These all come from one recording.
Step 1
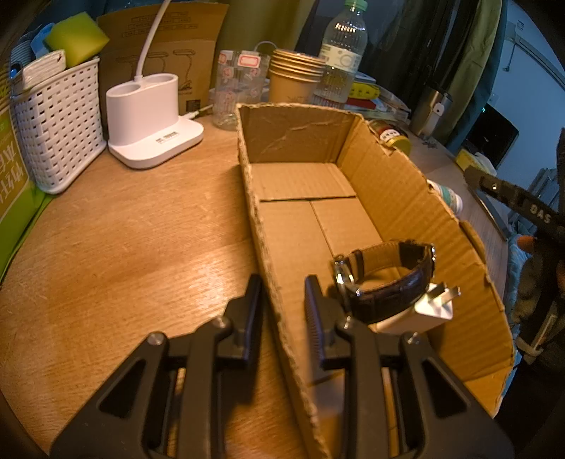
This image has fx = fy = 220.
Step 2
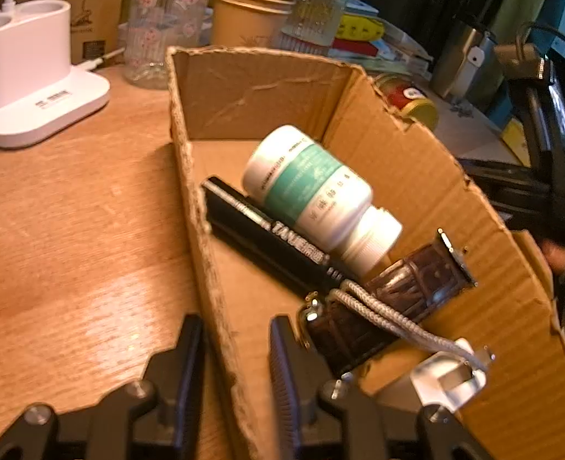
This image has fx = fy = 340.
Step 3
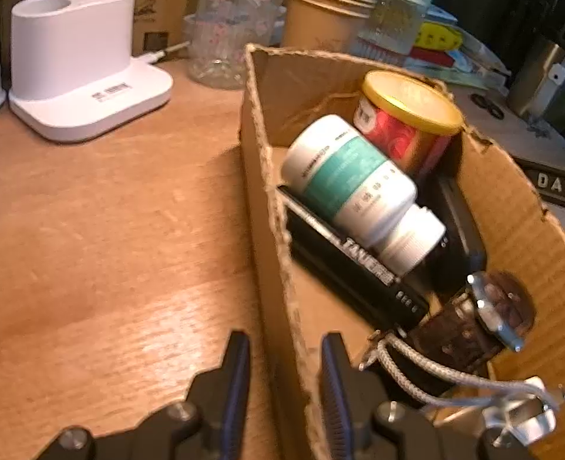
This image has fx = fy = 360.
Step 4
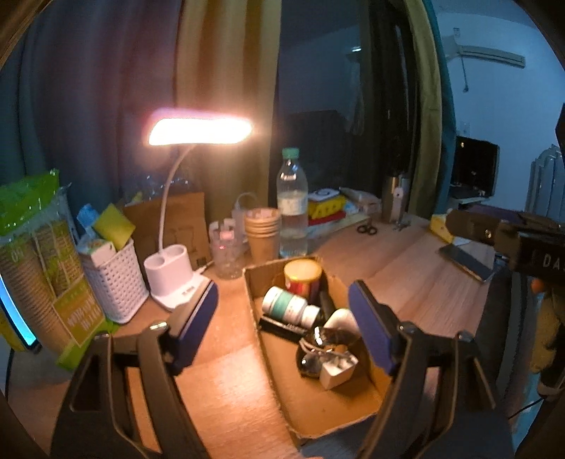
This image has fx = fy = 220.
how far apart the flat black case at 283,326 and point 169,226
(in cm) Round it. approximately 27 centimeters
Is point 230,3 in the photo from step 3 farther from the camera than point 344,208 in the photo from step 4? no
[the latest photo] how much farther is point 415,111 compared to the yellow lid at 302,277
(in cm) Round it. approximately 64 centimeters
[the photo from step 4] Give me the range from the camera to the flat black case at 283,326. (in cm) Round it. approximately 27 centimeters
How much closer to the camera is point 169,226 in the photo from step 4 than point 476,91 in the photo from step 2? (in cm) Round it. 62 centimeters
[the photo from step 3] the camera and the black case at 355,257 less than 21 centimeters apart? yes
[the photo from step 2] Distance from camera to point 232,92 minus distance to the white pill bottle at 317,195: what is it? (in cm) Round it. approximately 4 centimeters
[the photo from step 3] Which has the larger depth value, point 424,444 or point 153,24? point 153,24
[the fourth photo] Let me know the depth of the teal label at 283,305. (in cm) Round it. approximately 28 centimeters
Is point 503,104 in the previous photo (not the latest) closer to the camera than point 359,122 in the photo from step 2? no
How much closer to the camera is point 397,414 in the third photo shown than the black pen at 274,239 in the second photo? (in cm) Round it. 7 centimeters
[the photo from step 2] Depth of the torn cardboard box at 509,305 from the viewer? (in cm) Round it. approximately 12 centimeters
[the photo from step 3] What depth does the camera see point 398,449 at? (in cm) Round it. approximately 6 centimeters
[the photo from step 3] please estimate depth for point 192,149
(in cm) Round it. approximately 20 centimeters
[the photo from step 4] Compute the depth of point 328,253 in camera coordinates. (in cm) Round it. approximately 49 centimeters
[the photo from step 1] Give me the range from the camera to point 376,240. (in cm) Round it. approximately 18 centimeters
